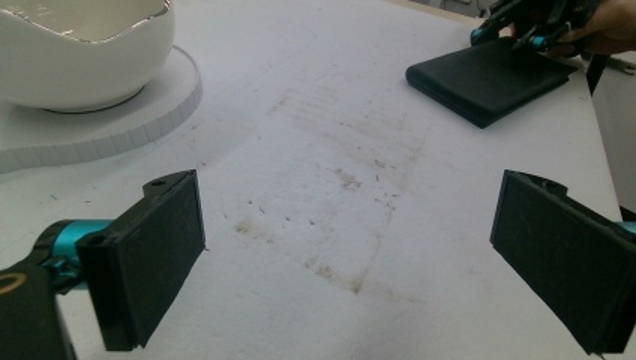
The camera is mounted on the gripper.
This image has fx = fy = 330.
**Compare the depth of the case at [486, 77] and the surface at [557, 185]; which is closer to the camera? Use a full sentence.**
Checking the case at [486, 77] against the surface at [557, 185], the one with less depth is the surface at [557, 185].

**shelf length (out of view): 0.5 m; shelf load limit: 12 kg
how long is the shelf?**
0.5 m

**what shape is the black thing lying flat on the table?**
it's a flat rectangle with rounded edges.

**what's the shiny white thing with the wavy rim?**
a bowl

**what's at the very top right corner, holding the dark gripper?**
a person's hand

